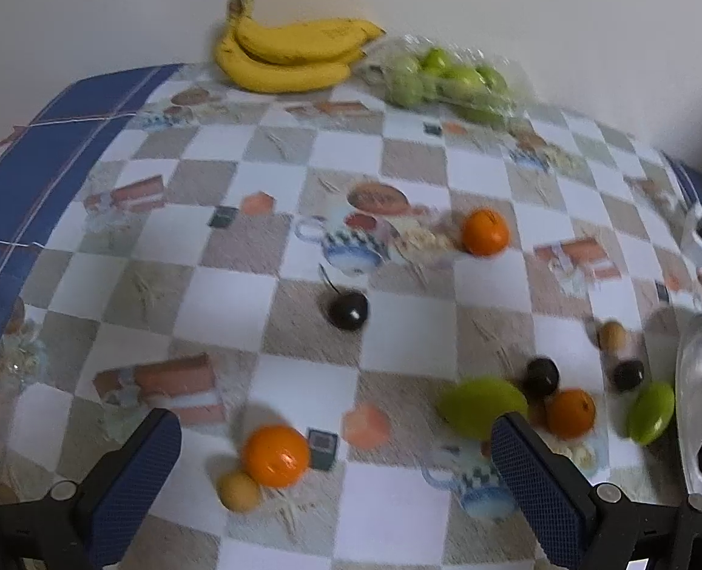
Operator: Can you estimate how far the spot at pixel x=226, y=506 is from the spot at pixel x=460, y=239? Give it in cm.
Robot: Approximately 26.5 cm.
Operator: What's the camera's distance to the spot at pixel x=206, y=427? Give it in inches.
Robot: Approximately 8.3 in.
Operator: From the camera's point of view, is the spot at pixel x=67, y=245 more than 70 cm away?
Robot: No.
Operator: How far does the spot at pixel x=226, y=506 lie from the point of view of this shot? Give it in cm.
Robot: Approximately 17.2 cm.
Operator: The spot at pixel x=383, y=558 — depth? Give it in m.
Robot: Approximately 0.175 m.
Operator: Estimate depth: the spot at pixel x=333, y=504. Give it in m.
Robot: Approximately 0.192 m.
